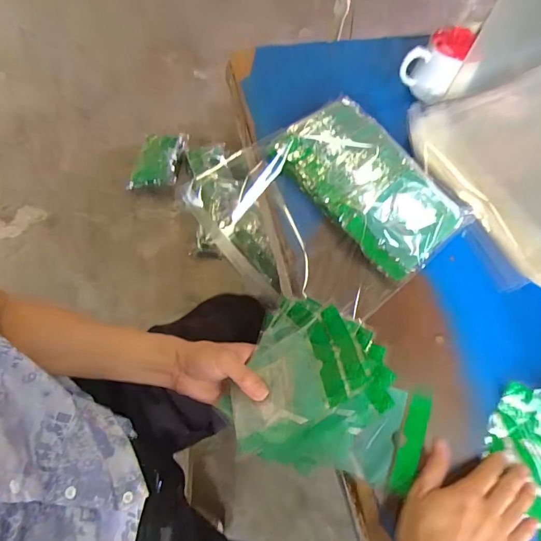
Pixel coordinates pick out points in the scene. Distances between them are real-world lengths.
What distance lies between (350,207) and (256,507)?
90.5 centimetres

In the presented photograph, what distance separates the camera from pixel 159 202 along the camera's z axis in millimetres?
1443

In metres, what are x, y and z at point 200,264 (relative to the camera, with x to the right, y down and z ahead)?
(-0.234, -0.020, 1.327)

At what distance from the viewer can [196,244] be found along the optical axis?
134.5cm

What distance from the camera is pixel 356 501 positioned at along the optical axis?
0.425 meters

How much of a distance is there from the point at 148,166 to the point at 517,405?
1314 millimetres

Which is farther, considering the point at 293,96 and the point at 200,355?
the point at 293,96

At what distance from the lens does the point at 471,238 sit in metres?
0.557

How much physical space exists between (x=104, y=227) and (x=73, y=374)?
1.005 meters

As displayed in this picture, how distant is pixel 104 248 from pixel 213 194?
0.429m

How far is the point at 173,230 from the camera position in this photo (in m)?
1.390

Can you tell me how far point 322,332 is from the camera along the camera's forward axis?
0.428 m

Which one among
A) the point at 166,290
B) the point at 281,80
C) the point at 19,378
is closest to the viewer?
the point at 19,378

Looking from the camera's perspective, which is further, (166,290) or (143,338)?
(166,290)

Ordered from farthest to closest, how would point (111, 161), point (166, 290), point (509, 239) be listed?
point (111, 161)
point (166, 290)
point (509, 239)

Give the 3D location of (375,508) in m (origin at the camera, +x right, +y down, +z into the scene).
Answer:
(0.110, 0.249, 0.414)

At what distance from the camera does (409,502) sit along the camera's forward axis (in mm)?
385

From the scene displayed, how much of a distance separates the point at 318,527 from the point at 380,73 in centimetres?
108.5

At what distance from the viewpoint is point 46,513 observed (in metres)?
0.368

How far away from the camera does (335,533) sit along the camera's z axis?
103.8 centimetres

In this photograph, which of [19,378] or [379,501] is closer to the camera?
[19,378]

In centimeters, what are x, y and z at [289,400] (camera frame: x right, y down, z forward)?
(2.0, 13.3, 40.5)

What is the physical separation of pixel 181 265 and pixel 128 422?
0.829 m
